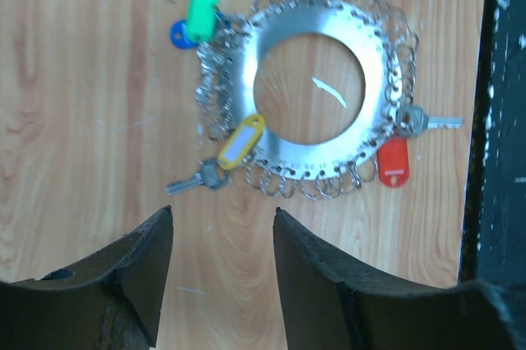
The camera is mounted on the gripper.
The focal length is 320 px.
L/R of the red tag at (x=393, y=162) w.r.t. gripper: right
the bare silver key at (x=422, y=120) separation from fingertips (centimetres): 19
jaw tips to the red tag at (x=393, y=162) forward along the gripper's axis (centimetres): 8
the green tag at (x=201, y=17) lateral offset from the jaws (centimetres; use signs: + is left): 2
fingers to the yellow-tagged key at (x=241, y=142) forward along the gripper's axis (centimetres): 9
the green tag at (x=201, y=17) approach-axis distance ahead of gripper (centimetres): 17
